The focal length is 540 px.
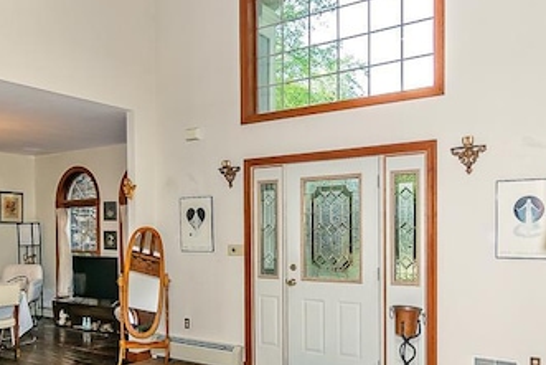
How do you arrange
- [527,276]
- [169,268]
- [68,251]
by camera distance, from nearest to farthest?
1. [527,276]
2. [169,268]
3. [68,251]

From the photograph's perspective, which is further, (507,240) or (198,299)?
(198,299)

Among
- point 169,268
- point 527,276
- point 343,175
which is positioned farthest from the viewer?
point 169,268

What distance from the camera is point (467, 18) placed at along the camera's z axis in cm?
447

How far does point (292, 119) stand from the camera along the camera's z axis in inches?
207

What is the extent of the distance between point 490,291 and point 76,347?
4786mm

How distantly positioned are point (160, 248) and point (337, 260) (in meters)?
2.07

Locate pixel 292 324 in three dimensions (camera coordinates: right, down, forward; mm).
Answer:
(190, 1380, 5083)

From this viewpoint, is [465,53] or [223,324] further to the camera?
[223,324]

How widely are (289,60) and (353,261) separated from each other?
2.11 meters

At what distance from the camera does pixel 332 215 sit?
4.96 meters

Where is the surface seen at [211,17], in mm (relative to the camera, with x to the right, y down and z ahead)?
(-652, -1707, 5860)

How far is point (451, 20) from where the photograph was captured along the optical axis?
4.54m

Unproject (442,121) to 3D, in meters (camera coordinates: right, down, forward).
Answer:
(1.36, -0.47, 4.48)

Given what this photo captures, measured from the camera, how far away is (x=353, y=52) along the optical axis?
5.12m

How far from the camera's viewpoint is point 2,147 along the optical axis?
27.1 ft

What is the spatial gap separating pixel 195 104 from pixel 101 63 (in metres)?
1.03

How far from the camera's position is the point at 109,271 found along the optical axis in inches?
307

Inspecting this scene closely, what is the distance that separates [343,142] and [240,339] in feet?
7.33

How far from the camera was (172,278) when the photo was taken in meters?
5.92

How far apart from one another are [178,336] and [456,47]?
394cm

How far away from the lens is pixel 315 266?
5.01 metres

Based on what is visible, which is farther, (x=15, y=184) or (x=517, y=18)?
(x=15, y=184)
